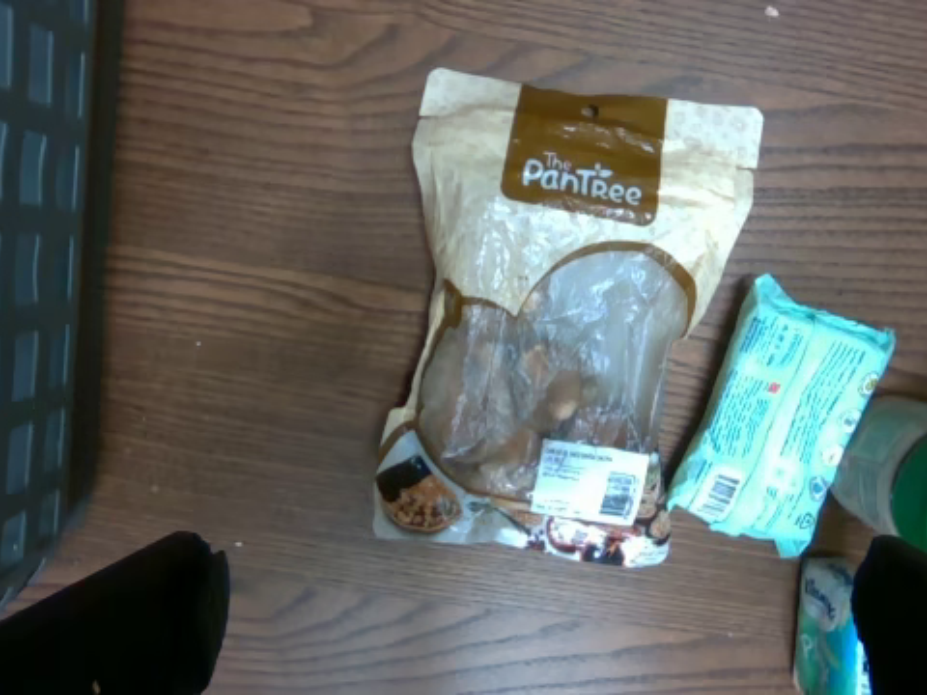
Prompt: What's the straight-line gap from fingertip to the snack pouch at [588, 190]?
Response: Approximately 21.3 centimetres

